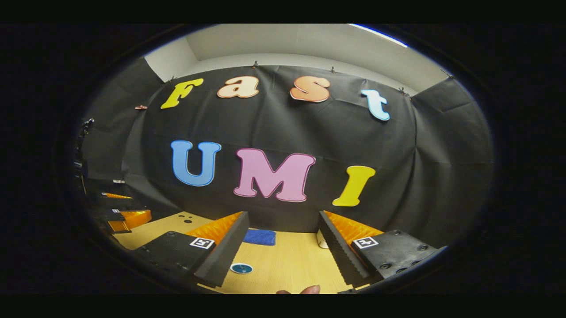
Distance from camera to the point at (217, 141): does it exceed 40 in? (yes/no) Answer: no
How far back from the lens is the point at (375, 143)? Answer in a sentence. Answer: Looking through the camera, the point at (375, 143) is about 0.614 m away.
